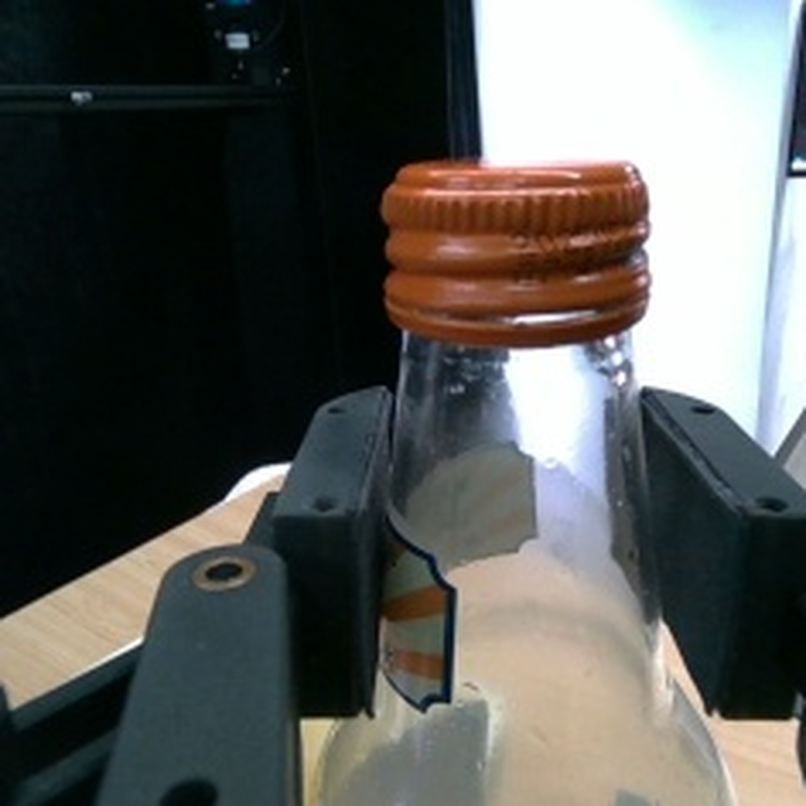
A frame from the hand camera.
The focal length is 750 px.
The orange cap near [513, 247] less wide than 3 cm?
yep
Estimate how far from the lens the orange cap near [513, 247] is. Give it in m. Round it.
Roughly 0.07 m from the viewpoint.
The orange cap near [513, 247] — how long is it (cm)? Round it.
About 3 cm.
